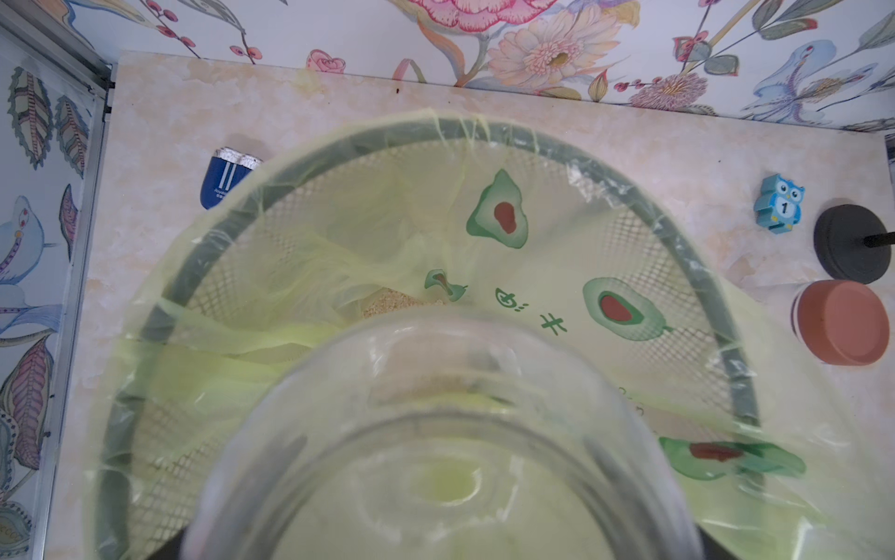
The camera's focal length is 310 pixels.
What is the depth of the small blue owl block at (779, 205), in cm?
42.7
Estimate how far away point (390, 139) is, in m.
0.118
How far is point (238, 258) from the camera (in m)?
0.115
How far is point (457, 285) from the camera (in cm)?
24.6
